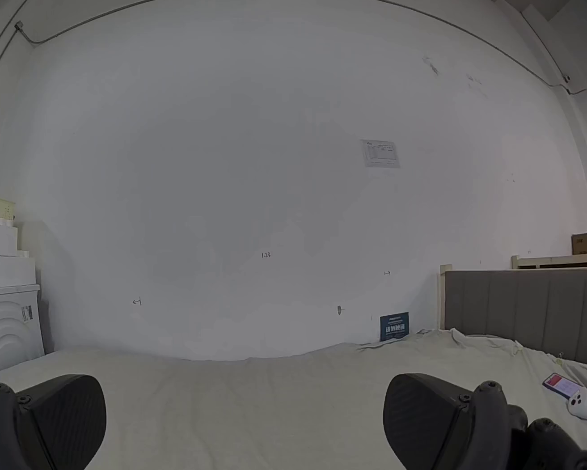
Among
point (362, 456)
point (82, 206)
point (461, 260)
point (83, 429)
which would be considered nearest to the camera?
point (83, 429)

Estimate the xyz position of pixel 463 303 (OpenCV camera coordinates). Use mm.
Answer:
(821, 301, 1016)

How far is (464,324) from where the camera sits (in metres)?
0.990

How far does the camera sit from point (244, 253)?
1.141 m

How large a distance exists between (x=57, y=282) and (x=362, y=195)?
1.725 meters

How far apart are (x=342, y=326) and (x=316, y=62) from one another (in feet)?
4.961

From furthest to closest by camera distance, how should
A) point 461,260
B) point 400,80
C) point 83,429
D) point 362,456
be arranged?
point 400,80 > point 461,260 > point 362,456 > point 83,429

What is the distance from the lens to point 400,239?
1.277 meters

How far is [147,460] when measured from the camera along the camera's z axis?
0.306 meters

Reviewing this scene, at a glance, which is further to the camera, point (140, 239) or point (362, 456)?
point (140, 239)

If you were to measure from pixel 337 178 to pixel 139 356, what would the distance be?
4.245ft

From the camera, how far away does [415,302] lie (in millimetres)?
1246

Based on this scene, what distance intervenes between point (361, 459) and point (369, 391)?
11.66 inches

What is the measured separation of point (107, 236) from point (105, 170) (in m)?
0.373

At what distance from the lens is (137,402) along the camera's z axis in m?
0.525

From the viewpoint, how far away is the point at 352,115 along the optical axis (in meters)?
1.336

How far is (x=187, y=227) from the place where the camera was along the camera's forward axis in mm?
1115

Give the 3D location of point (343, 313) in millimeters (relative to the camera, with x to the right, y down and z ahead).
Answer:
(249, 372, 1175)

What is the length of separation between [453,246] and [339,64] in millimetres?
1286

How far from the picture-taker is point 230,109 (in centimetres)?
122.8

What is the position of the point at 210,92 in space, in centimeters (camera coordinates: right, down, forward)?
(-42.5, -80.8, 122.6)

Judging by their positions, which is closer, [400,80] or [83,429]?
[83,429]

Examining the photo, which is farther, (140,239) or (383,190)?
(383,190)
